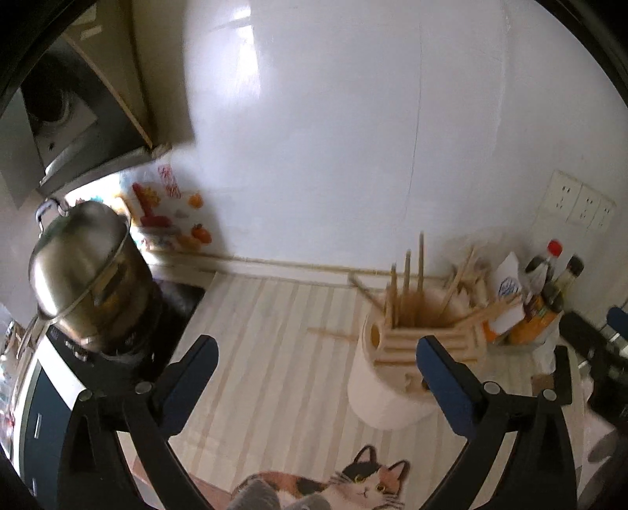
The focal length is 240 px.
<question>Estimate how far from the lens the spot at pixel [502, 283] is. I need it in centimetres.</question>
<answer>32 cm</answer>
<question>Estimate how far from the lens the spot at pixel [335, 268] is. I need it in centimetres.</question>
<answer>53 cm</answer>
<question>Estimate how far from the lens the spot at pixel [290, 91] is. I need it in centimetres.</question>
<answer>28 cm</answer>
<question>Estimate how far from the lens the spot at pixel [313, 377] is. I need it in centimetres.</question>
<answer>41 cm</answer>
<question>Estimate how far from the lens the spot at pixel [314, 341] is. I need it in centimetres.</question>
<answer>46 cm</answer>
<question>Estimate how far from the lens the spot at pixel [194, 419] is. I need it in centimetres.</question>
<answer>35 cm</answer>
